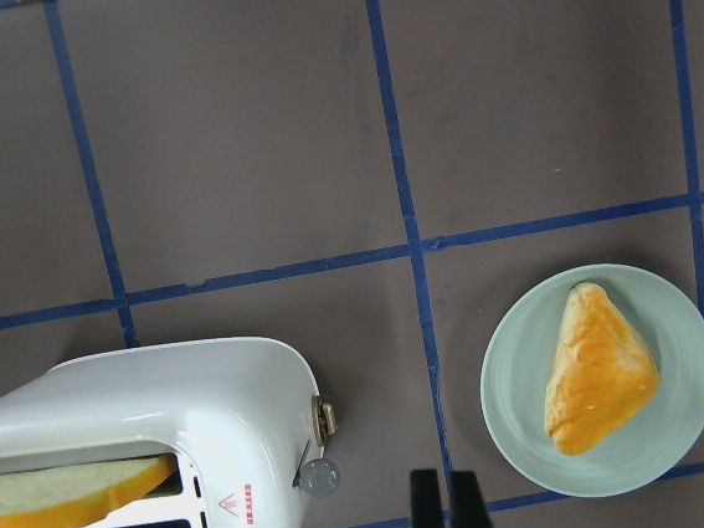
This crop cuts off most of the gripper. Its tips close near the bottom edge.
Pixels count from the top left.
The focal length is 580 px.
lateral correction for the knob located at (320, 475): left
fingers to the knob located at (320, 475) forward along the gripper's axis: 187 mm
